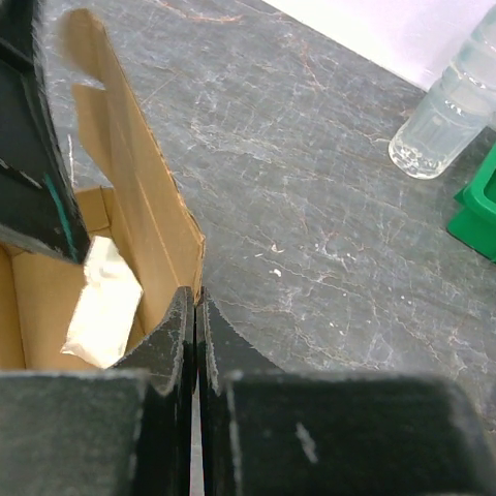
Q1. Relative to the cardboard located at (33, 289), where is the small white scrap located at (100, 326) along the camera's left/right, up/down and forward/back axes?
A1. Right: 0.064 m, down: 0.023 m, back: 0.036 m

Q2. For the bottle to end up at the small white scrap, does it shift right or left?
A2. Left

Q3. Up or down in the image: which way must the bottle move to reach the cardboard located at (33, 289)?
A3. Down

